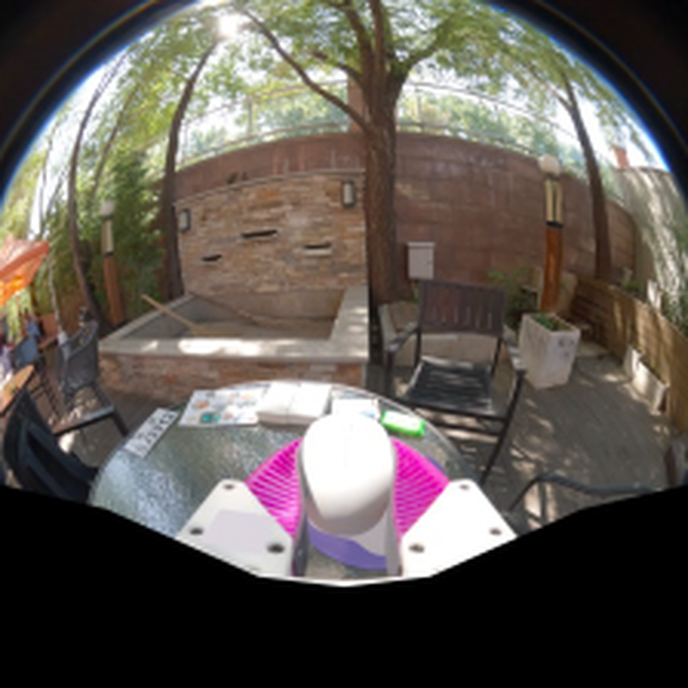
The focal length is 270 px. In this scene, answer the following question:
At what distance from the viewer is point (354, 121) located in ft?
7.00

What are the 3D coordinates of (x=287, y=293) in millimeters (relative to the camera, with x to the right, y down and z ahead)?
(-717, -623, 3279)

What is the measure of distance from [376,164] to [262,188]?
1373mm

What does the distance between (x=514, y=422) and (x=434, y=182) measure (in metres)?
2.85

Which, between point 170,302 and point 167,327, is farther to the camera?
point 170,302

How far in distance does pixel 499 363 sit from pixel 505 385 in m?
0.38

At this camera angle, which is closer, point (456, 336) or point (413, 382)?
point (413, 382)

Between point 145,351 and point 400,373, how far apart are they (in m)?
2.08

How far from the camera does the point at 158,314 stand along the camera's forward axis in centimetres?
259.9

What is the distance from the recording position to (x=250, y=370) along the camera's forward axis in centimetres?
157.1

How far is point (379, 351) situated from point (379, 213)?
4.905 ft

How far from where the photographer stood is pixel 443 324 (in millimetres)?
1375

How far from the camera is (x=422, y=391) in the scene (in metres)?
1.16

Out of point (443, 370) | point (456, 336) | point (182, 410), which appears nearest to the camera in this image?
point (182, 410)

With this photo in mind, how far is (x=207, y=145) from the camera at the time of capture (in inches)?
104.14

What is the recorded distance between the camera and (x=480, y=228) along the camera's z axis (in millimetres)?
2953

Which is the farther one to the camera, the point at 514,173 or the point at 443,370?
the point at 514,173

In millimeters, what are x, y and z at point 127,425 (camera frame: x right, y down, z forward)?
(-1689, 641, 1481)

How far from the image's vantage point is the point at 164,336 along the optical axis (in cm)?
267.5

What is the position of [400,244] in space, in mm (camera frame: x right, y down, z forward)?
(701, -1232, 3145)

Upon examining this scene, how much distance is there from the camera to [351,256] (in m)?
3.05

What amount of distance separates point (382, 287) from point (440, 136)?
2223 millimetres

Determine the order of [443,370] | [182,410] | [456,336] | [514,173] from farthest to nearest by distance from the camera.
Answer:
[514,173]
[456,336]
[443,370]
[182,410]
